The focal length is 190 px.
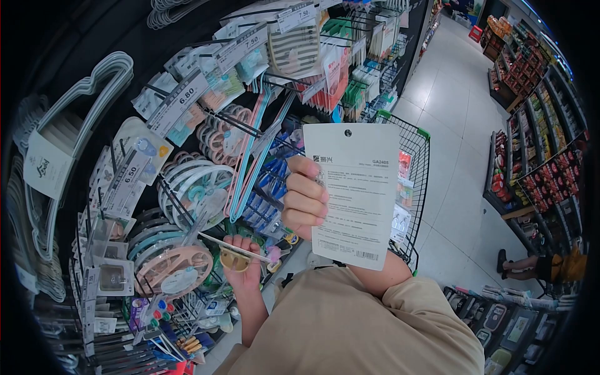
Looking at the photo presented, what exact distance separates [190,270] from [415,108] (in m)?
2.550

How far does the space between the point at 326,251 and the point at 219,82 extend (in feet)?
1.438

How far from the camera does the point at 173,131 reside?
389 mm

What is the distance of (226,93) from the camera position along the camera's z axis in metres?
0.423

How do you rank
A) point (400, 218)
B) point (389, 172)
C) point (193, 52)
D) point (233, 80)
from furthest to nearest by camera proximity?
point (400, 218)
point (233, 80)
point (193, 52)
point (389, 172)

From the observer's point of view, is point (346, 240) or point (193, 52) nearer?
point (346, 240)

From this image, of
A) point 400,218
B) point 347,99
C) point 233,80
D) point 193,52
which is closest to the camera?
point 193,52

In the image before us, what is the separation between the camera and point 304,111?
110.6 cm

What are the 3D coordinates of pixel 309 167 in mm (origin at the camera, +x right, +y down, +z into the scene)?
(9, -27, 208)

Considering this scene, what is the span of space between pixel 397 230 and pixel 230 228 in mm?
796

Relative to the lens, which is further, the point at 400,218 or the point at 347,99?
the point at 347,99

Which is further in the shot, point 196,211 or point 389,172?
point 196,211

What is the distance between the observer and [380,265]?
0.216m

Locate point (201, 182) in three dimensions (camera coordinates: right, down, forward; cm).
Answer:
(-32.8, -3.2, 57.4)

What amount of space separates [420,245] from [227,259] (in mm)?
1712

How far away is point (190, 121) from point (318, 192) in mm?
414

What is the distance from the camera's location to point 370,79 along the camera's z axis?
0.898 meters

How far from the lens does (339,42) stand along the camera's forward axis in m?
0.517

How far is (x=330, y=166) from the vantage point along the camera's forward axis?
20.8 cm

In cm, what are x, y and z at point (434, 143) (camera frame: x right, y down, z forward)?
(146.1, -54.2, 167.8)

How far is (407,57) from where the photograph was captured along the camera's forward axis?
48.35 inches

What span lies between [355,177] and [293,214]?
0.081m

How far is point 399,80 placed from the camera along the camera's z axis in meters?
1.459
